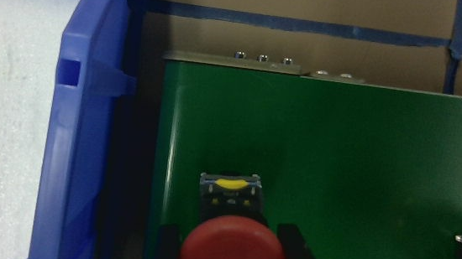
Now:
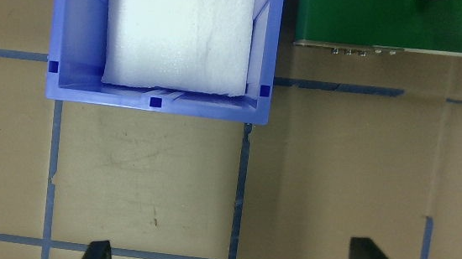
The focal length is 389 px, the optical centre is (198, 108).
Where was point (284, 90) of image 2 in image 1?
out of view
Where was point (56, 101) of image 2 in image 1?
out of view
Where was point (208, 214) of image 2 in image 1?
out of view
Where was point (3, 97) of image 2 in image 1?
out of view
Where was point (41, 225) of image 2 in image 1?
out of view
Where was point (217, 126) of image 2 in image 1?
out of view
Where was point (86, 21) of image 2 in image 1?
out of view
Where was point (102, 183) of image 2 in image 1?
out of view
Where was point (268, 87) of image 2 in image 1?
out of view
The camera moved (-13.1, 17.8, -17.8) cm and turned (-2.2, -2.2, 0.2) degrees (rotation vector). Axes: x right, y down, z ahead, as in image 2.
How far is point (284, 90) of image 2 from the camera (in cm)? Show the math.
Same point in image 1: out of view, so can't triangulate
Depth: about 48.0 cm
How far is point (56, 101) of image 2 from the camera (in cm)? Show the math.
Same point in image 1: out of view, so can't triangulate
Depth: about 49.3 cm
